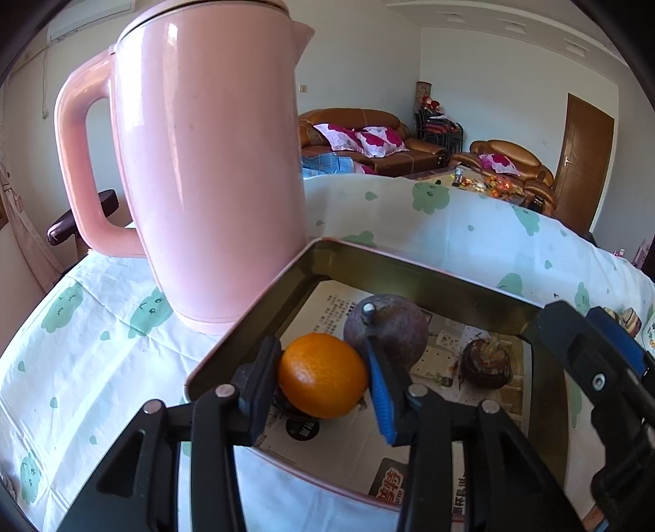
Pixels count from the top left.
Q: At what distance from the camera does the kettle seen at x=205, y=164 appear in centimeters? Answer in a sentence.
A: It's roughly 11.1 centimetres from the lens.
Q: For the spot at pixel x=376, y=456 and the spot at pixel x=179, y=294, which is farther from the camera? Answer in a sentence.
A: The spot at pixel x=179, y=294 is farther.
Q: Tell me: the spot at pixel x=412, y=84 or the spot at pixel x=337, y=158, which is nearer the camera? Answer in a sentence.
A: The spot at pixel x=337, y=158 is closest.
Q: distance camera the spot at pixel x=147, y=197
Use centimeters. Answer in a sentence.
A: Its depth is about 11.8 centimetres.
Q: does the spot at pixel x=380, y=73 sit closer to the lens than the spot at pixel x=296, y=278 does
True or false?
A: False.
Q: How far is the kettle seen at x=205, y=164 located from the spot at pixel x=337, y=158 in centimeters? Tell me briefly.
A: Looks like 139.0 centimetres.
